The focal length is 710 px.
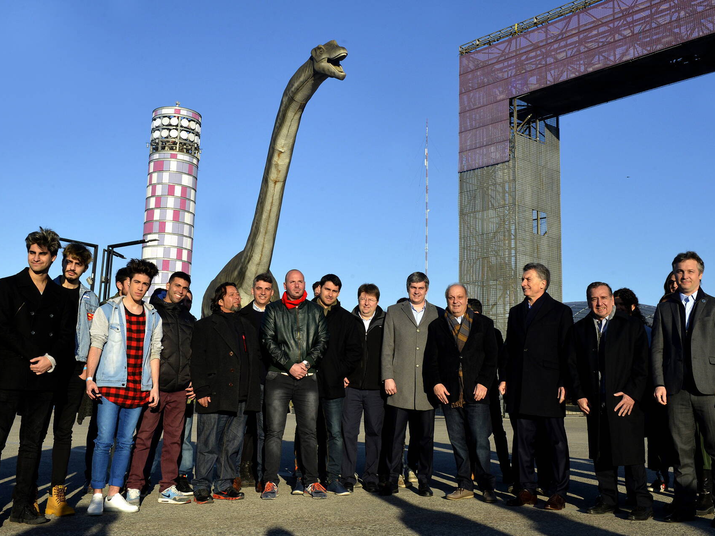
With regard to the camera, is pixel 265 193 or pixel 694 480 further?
pixel 265 193

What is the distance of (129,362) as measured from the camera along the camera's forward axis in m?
5.57

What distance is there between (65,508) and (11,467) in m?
3.08

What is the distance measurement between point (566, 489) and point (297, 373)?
96.7 inches

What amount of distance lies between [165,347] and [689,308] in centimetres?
429

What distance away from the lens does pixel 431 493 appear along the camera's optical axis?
640cm

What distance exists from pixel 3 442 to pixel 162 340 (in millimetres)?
1517

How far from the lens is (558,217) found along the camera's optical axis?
5862 centimetres

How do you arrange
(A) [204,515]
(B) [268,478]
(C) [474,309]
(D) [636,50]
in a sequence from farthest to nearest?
(D) [636,50]
(C) [474,309]
(B) [268,478]
(A) [204,515]

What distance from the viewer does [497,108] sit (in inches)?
2121

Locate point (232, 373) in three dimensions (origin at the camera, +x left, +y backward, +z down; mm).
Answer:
(1084, -6115, 913)

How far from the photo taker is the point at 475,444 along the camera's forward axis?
6.35 meters

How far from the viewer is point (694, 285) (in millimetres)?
5575

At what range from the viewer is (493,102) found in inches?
2125

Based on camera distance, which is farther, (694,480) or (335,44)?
(335,44)

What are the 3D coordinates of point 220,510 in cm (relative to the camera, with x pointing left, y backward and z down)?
(107, -549, 190)

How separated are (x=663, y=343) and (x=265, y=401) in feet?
11.3

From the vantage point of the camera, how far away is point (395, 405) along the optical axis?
261 inches

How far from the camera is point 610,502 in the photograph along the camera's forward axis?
558cm

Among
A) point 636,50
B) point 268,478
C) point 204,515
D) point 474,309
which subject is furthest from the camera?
point 636,50

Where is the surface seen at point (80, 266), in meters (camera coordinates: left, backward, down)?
(2.27, -5.75, -0.02)

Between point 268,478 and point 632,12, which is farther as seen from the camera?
point 632,12

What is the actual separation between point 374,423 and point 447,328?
115 centimetres
